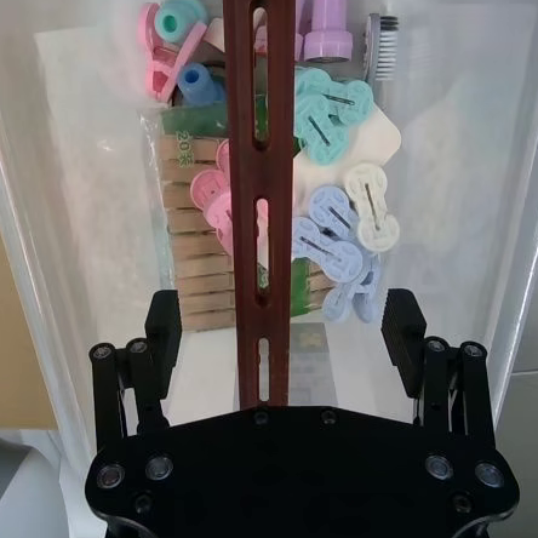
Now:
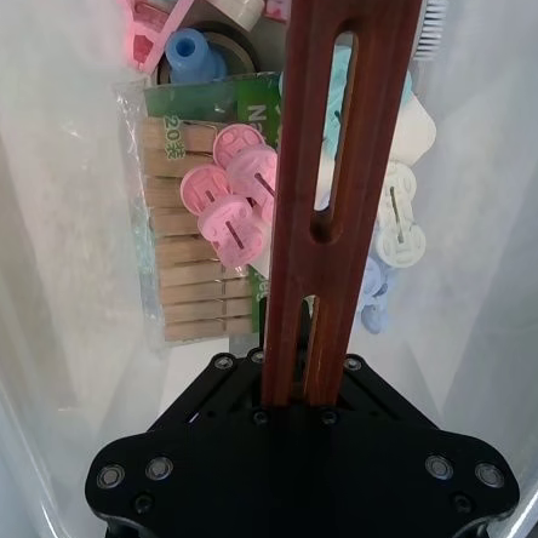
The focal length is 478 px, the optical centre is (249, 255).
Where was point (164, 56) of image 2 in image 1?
[176, 86]
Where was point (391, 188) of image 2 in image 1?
[366, 184]
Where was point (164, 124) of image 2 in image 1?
[177, 137]
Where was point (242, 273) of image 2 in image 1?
hidden
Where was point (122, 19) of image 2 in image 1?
[144, 60]
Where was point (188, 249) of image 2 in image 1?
[198, 243]
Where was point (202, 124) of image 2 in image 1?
[208, 138]
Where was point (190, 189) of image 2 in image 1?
[198, 189]
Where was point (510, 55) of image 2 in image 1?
[455, 72]
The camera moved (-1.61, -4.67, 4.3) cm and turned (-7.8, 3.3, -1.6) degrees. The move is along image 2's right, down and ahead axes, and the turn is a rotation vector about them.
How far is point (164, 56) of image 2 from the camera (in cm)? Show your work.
In image 1: (176, 86)
Lens distortion: small
Corrected for the turn = (176, 86) rotated by (7.8, -3.3, 1.6) degrees = (148, 4)
Parallax in y = 4 - 56 = -52 px
Pixels from centre = 4 - 255 = -251 px
Depth = (focal length · move down - pixels from centre · move ahead) / parallax = (478 · (-4.67) - (-251) · 4.3) / (-52) = (-2232.26 - (-1079.3)) / (-52) = -1152.96 / (-52) = 22.2 cm
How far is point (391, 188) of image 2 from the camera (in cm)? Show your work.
In image 1: (366, 184)
Lens distortion: small
Corrected for the turn = (366, 184) rotated by (7.8, -3.3, 1.6) degrees = (343, 120)
Parallax in y = 120 - 188 = -68 px
Pixels from centre = 120 - 255 = -135 px
Depth = (focal length · move down - pixels from centre · move ahead) / parallax = (478 · (-4.67) - (-135) · 4.3) / (-68) = (-2232.26 - (-580.5)) / (-68) = -1651.76 / (-68) = 24.3 cm
